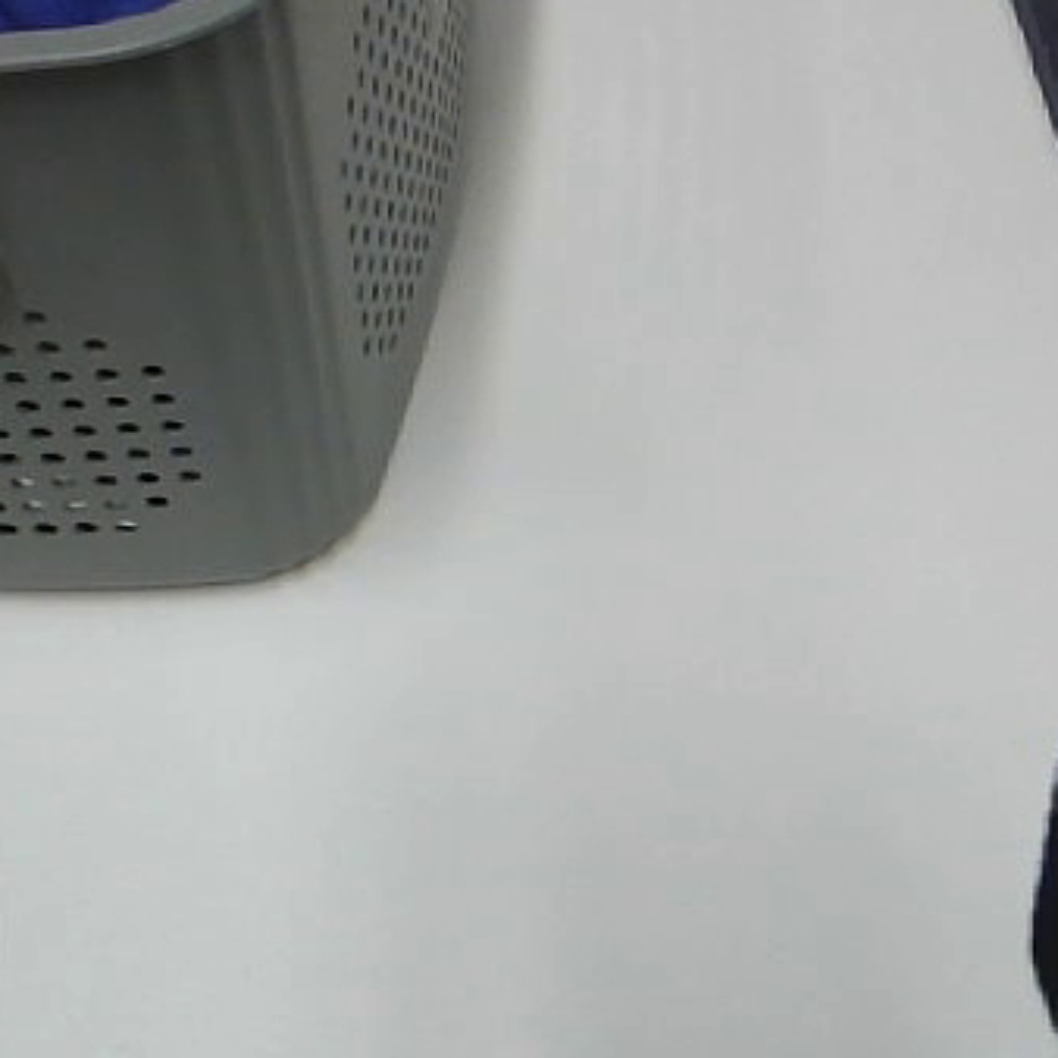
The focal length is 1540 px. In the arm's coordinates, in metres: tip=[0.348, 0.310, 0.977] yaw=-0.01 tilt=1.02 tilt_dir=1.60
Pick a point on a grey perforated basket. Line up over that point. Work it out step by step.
Grey perforated basket: at (192, 198)
Where the gripper would land: below the picture
Error right in the picture ≈ -0.067 m
Error up in the picture ≈ 0.177 m
Picture right, in the arm's axes = (cos(yaw), sin(yaw)) = (cos(-0.01), sin(-0.01)) = (1.000, -0.010)
Picture up, in the arm's axes = (-sin(yaw), cos(yaw)) = (0.010, 1.000)
Move = error right × picture right + error up × picture up = -0.067 × (1.000, -0.010) + 0.177 × (0.010, 1.000) = (-0.065, 0.178) m
New position = tip + move = (0.348, 0.310) + (-0.065, 0.178) = (0.283, 0.488) m
Distance to move = √((-0.065)² + 0.178²) = 0.189 m
Lined up already (within 0.02 m)? 0.189 ≥ 0.02, so no
